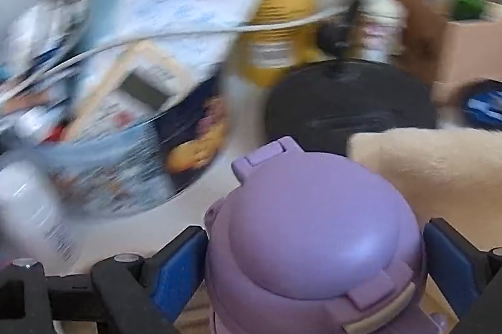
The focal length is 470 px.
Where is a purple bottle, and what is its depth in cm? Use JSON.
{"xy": [314, 256], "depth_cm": 11.8}
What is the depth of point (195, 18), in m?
0.315
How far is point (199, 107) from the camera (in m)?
0.356
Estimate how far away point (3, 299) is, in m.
0.073
